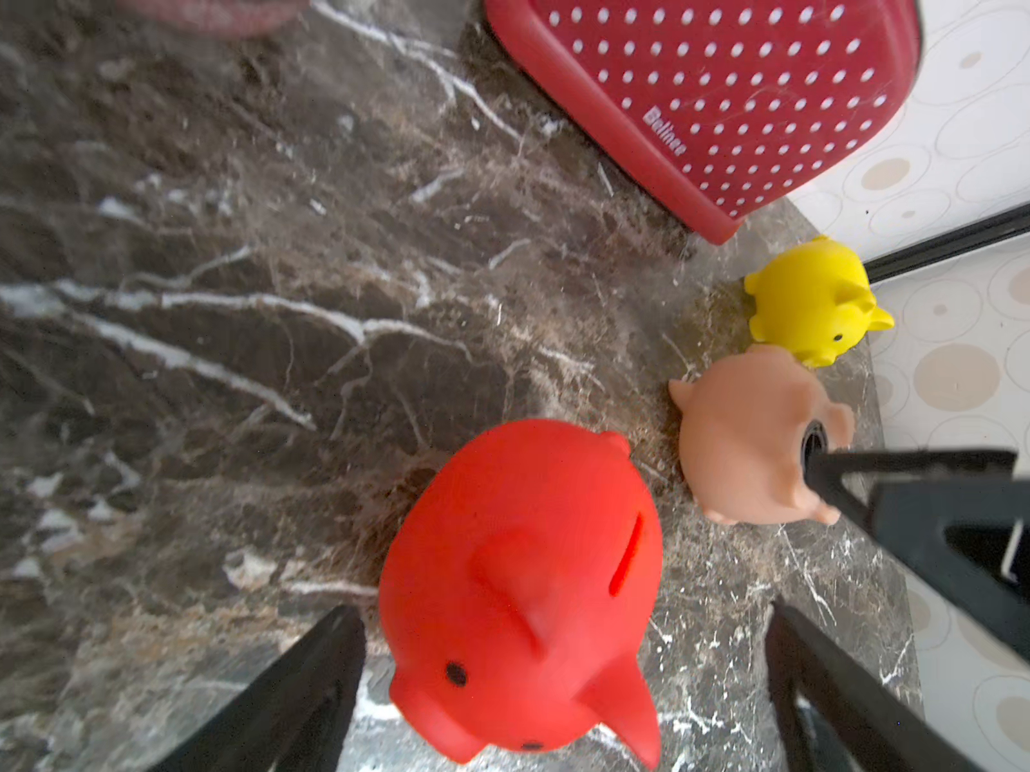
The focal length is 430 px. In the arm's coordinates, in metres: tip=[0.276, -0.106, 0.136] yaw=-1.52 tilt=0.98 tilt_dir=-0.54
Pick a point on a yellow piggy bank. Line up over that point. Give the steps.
Yellow piggy bank: pixel (820, 309)
Spot straight below the gripper: (465, 602)
Gap right in the image: about 0.358 m
Gap up in the image: about 0.202 m
Image right, in the arm's axes = (cos(yaw), sin(yaw)) = (cos(-1.52), sin(-1.52)) = (0.051, -0.999)
Image up, in the arm's axes = (-sin(yaw), cos(yaw)) = (0.999, 0.051)
Move = gap right * image right + gap up * image up = 0.358 * (0.051, -0.999) + 0.202 * (0.999, 0.051) = (0.220, -0.347) m
Target = tip + move = (0.276, -0.106) + (0.220, -0.347) = (0.496, -0.453) m
Length of the move = sqrt(0.220^2 + (-0.347)^2) = 0.411 m
Lined up before the move (within 0.02 m)? 0.411 >= 0.02, so no
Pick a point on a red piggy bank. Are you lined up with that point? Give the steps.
Red piggy bank: pixel (519, 580)
Spot straight below the gripper: (465, 602)
Gap right in the image: about 0.010 m
Gap up in the image: about 0.006 m
Image right, in the arm's axes = (cos(yaw), sin(yaw)) = (cos(-1.52), sin(-1.52)) = (0.051, -0.999)
Image up, in the arm's axes = (-sin(yaw), cos(yaw)) = (0.999, 0.051)
Move = gap right * image right + gap up * image up = 0.010 * (0.051, -0.999) + 0.006 * (0.999, 0.051) = (0.007, -0.010) m
Target = tip + move = (0.276, -0.106) + (0.007, -0.010) = (0.283, -0.116) m
Length of the move = sqrt(0.007^2 + (-0.010)^2) = 0.012 m
Lined up (within 0.02 m)? 0.012 < 0.02, so yes
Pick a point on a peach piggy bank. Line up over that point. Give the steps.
Peach piggy bank: pixel (759, 416)
Spot straight below the gripper: (465, 602)
Gap right in the image: about 0.209 m
Gap up in the image: about 0.084 m
Image right, in the arm's axes = (cos(yaw), sin(yaw)) = (cos(-1.52), sin(-1.52)) = (0.051, -0.999)
Image up, in the arm's axes = (-sin(yaw), cos(yaw)) = (0.999, 0.051)
Move = gap right * image right + gap up * image up = 0.209 * (0.051, -0.999) + 0.084 * (0.999, 0.051) = (0.095, -0.205) m
Target = tip + move = (0.276, -0.106) + (0.095, -0.205) = (0.371, -0.311) m
Length of the move = sqrt(0.095^2 + (-0.205)^2) = 0.226 m
Lined up before the move (within 0.02 m)? 0.226 >= 0.02, so no
